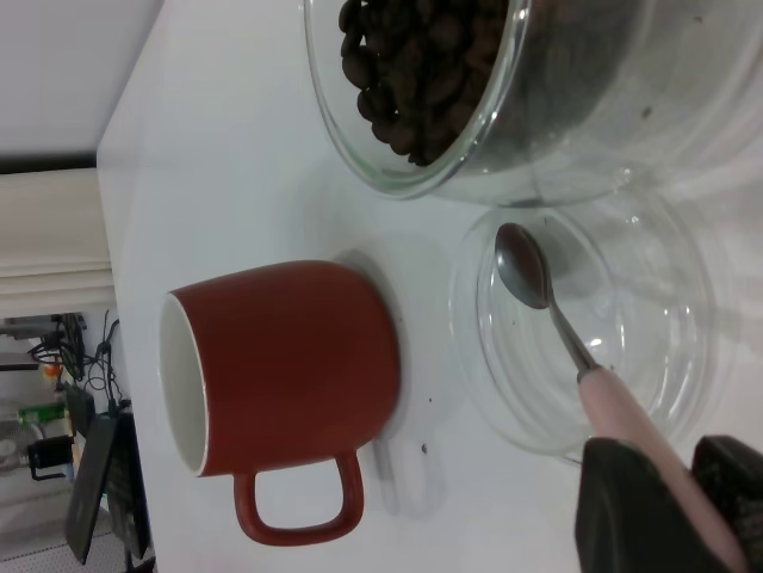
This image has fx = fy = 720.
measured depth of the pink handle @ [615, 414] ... 0.133 metres
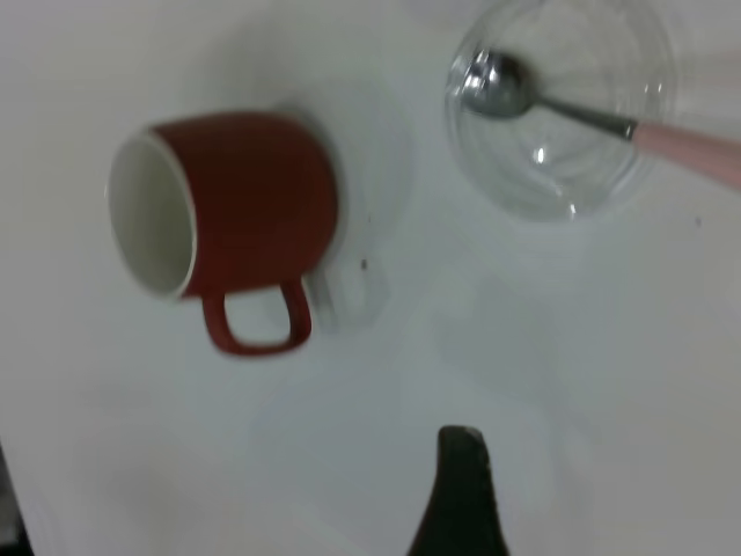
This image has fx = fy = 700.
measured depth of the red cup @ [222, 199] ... 0.309 metres
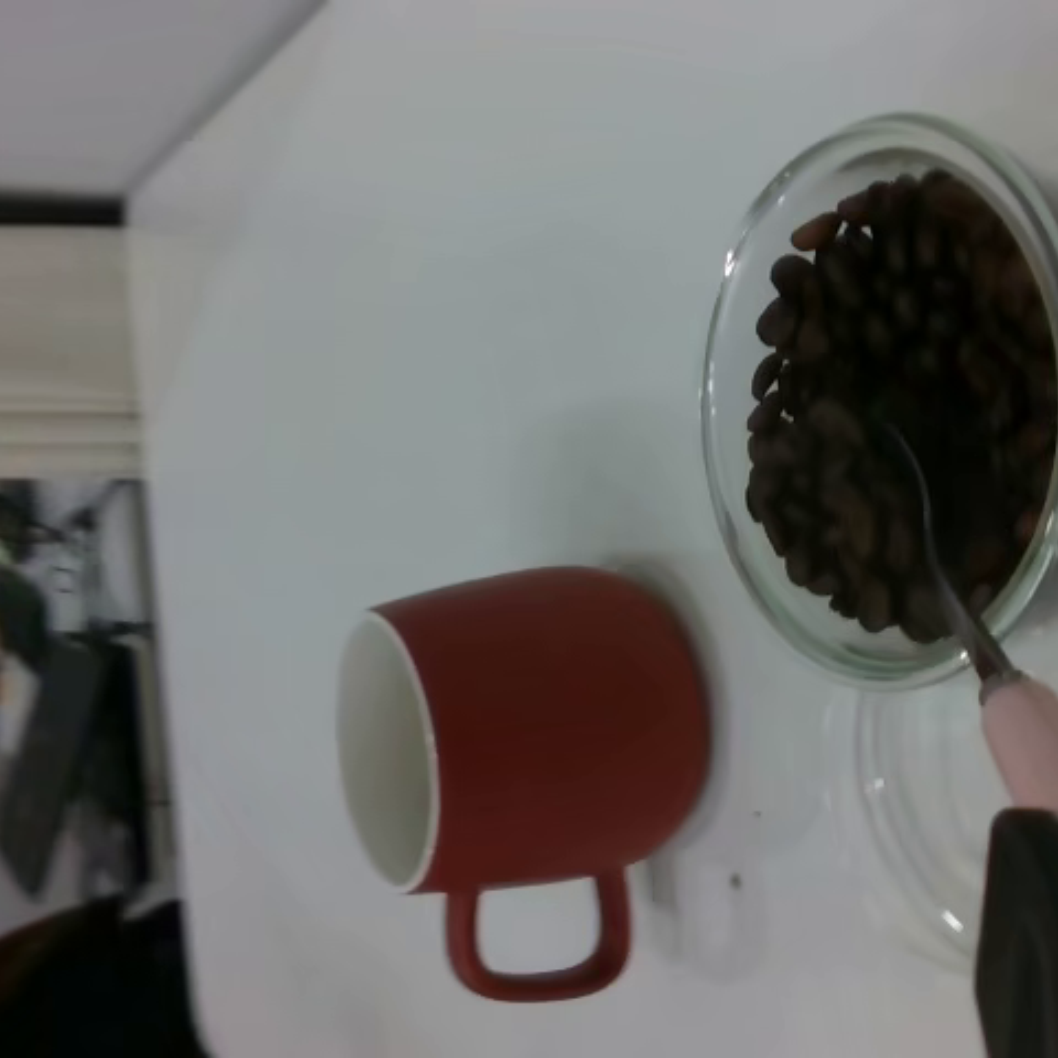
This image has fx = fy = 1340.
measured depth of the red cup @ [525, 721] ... 0.348 metres
